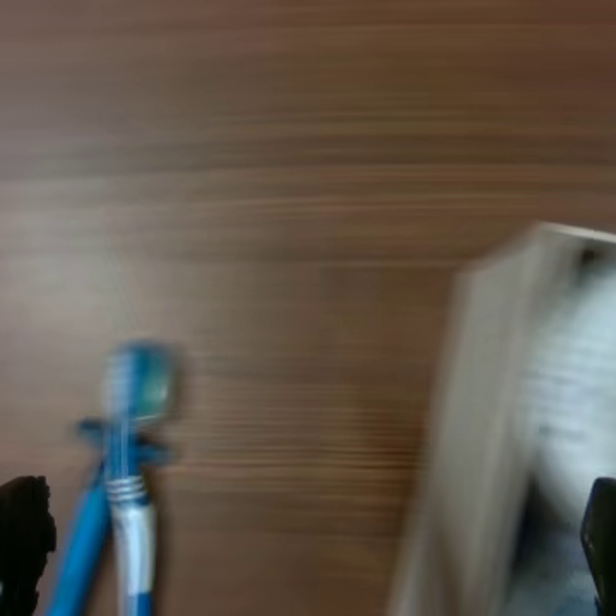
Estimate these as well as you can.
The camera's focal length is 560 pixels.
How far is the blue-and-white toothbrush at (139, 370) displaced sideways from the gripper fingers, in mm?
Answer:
That's 80 mm left.
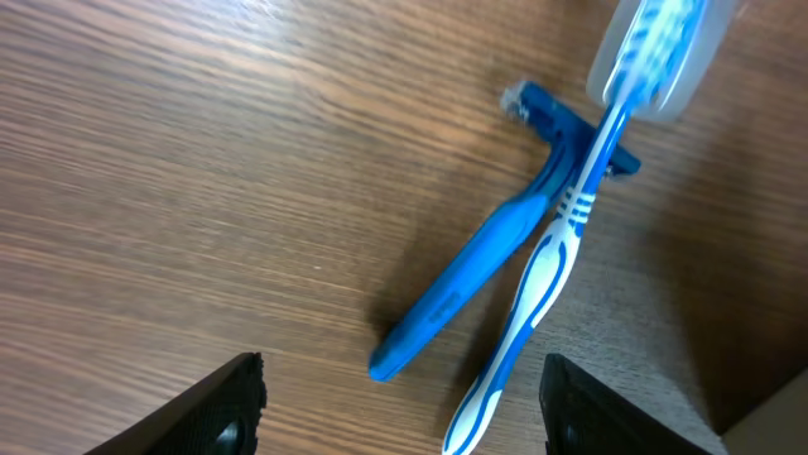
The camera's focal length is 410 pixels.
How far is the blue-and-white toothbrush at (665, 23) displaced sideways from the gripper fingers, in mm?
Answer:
That's 59 mm right.
